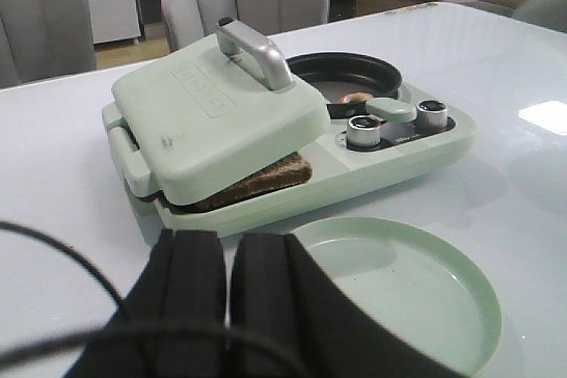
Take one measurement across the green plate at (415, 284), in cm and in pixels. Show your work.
True size ≈ 16.7 cm
Edges: (323, 220), (498, 341)
Size in pixels = √((498 − 323)² + (341 − 220)²) = 213 px
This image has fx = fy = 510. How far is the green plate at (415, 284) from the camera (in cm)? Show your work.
Distance from the camera = focal length × true size ÷ size in pixels = 510 × 16.7 ÷ 213 = 40.0 cm
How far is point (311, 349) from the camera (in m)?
0.078
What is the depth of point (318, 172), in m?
0.479
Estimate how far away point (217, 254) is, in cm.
10.1
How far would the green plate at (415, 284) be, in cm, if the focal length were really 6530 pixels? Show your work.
Distance from the camera = focal length × true size ÷ size in pixels = 6530 × 16.7 ÷ 213 = 512.0 cm
